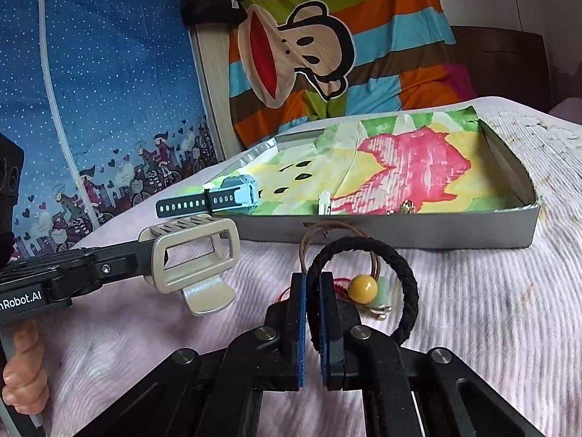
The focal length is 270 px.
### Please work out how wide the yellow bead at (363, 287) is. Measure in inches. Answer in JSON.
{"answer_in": 0.7}

